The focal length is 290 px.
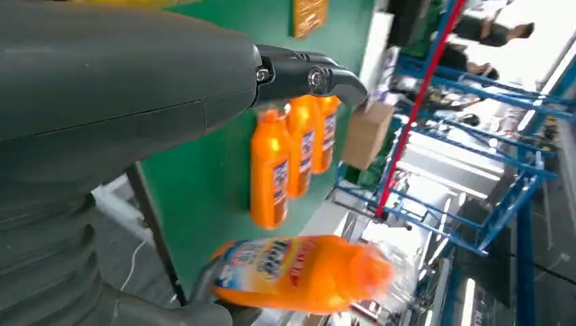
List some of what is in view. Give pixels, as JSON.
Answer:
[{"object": "lifted bottle", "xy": [306, 272]}]

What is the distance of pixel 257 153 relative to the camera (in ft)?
1.617

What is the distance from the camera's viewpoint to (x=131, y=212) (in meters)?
0.907

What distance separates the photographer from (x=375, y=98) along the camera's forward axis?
1.110 m

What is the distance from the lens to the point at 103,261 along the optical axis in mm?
1282

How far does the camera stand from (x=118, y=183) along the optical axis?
99.8 centimetres

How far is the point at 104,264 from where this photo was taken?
128.9 cm
